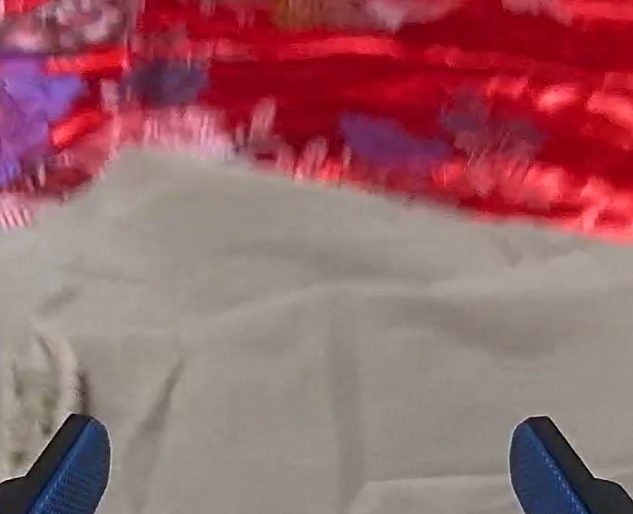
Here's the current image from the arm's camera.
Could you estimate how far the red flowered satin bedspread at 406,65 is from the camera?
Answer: About 15.1 inches from the camera.
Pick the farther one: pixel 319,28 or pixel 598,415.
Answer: Pixel 319,28, by depth.
